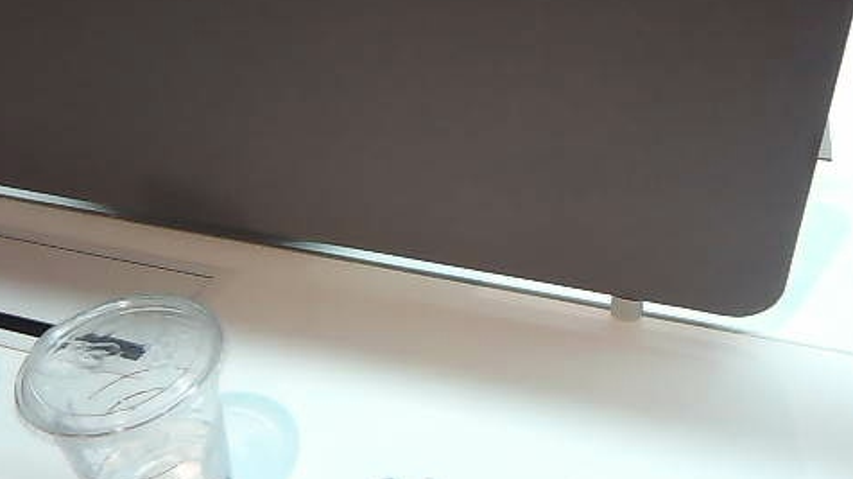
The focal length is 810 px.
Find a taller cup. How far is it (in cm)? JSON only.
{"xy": [129, 420], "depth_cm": 37.6}
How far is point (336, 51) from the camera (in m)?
0.539
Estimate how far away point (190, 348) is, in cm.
41.0
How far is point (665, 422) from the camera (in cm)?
51.9
